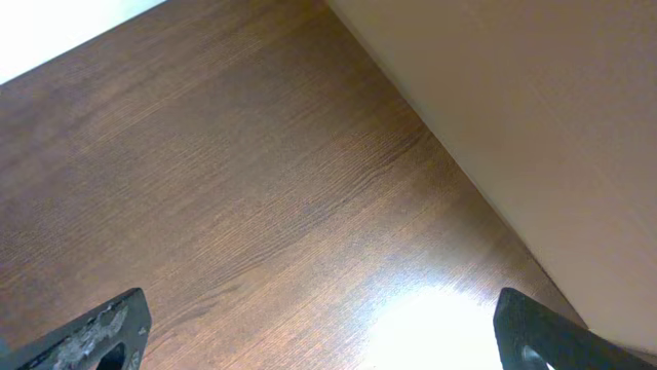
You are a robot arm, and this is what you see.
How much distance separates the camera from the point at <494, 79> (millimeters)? 381 millimeters
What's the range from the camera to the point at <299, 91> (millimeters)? 520 millimeters
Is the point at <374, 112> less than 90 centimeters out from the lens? yes
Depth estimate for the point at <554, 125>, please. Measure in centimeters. 34.9 centimeters
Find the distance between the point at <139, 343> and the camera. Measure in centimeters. 8.2 centimeters
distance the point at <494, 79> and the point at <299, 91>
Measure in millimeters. 274 millimeters
